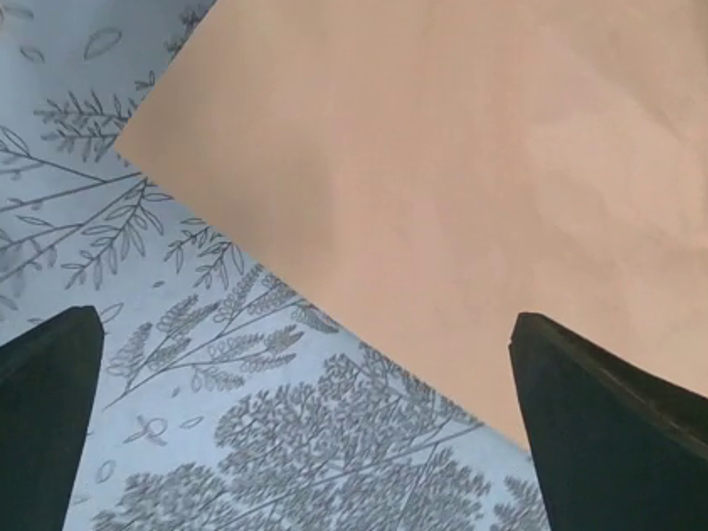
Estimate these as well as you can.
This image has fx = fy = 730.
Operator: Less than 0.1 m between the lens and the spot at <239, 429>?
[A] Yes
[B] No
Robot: B
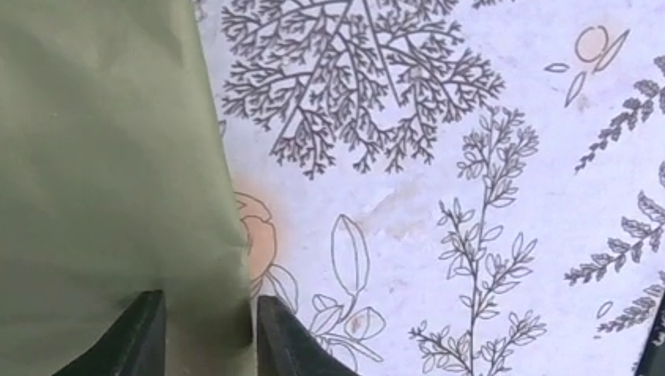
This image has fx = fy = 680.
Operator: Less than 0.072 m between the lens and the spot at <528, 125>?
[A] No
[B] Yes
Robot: A
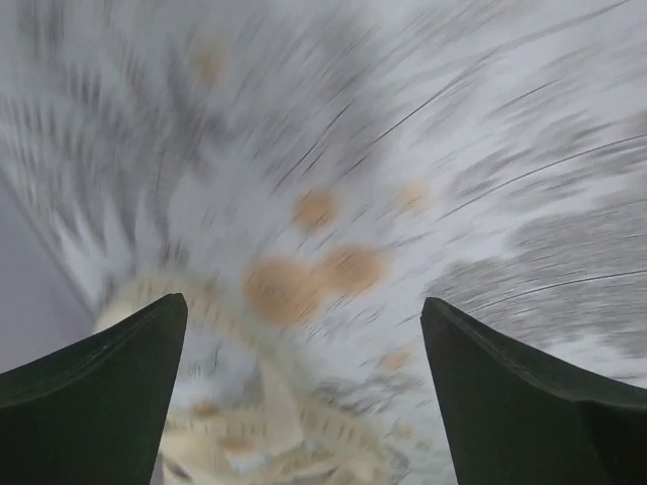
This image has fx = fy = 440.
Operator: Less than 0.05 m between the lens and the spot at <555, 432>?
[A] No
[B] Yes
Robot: A
